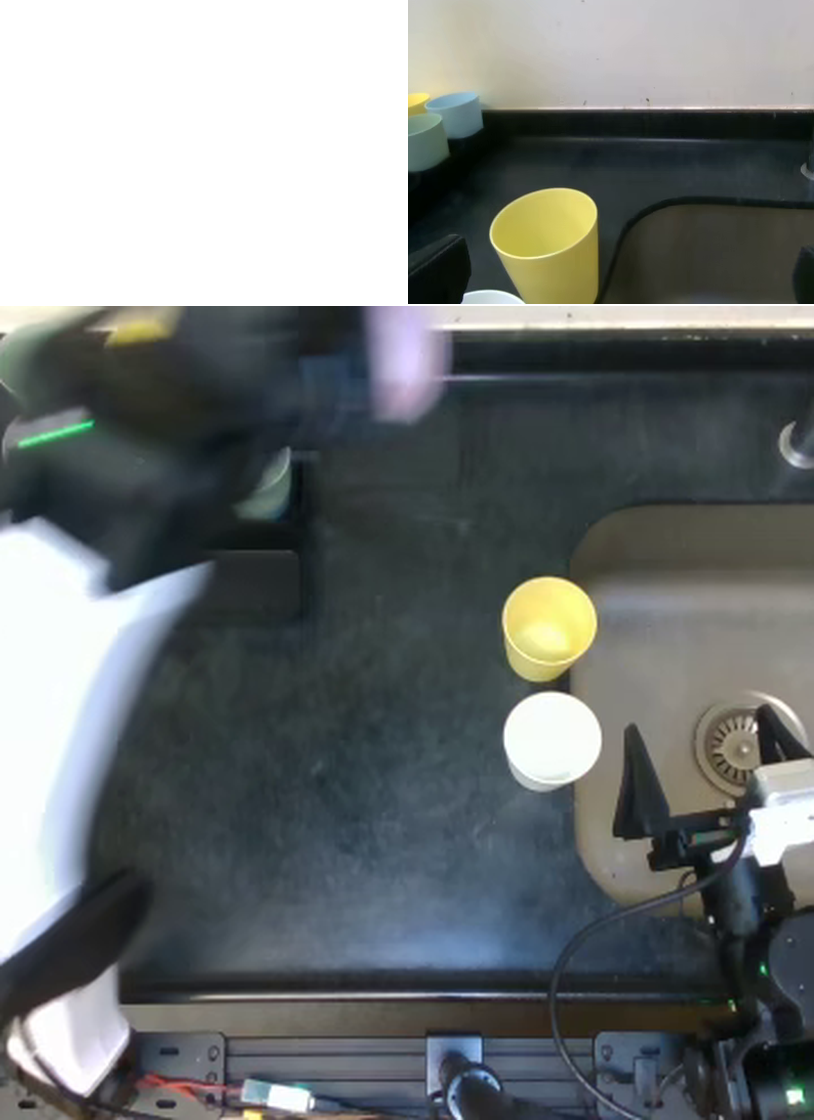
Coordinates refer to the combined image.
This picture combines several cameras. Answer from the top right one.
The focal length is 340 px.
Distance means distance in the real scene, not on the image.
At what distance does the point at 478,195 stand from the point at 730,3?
0.407 metres

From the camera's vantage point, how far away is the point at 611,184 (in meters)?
0.415

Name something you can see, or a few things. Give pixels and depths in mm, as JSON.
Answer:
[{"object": "plain pale wall", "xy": [617, 28], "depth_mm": 478}]

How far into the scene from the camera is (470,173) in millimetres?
481

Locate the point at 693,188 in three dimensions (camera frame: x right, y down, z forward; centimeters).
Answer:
(9.7, 4.3, 38.7)

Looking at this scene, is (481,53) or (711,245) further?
(481,53)

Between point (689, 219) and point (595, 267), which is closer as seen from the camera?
point (595, 267)

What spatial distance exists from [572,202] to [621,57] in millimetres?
292

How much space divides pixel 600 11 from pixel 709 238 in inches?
13.38

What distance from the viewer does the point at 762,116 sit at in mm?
457

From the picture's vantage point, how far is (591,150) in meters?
0.498

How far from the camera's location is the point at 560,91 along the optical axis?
0.546 meters

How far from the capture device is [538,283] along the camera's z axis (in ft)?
0.744

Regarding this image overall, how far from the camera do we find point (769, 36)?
431 millimetres

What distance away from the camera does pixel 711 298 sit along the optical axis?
27.0cm

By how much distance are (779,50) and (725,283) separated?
323mm

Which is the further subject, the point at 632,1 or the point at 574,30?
the point at 574,30

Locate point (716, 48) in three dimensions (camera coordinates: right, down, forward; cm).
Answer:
(14.9, -14.5, 45.6)
